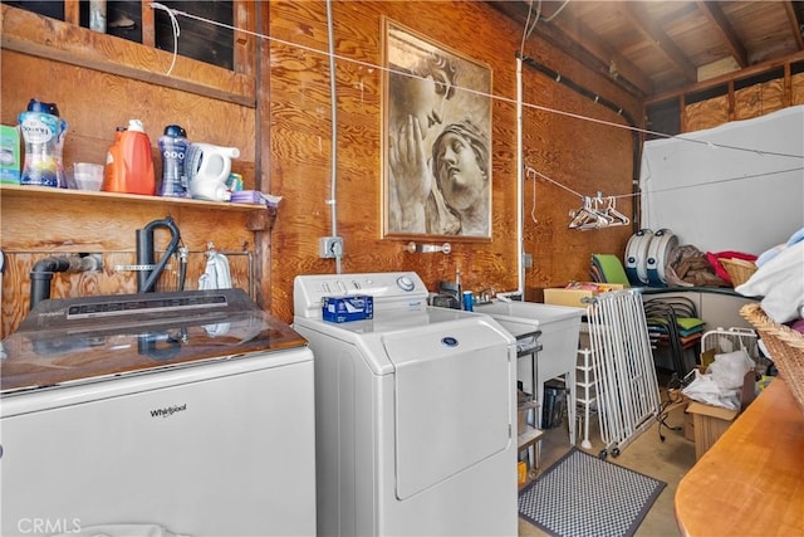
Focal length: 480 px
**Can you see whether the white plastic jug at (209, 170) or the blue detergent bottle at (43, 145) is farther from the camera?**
the white plastic jug

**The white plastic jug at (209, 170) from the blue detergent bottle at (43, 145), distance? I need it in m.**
approximately 0.424 metres

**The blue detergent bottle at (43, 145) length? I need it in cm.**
approximately 22.8 centimetres

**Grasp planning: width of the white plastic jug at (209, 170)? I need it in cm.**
approximately 14.4 centimetres

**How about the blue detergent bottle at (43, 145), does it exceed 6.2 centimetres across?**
yes

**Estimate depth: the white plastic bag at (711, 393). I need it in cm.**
approximately 213.6 centimetres

